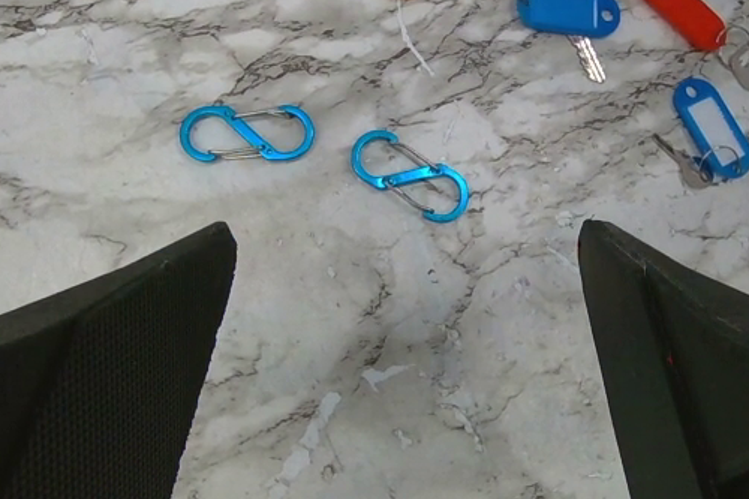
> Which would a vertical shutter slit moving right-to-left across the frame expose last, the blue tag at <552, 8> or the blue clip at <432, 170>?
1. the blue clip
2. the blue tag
1.
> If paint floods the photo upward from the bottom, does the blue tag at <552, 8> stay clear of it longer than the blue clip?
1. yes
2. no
1.
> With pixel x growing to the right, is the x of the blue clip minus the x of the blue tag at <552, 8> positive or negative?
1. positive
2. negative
2.
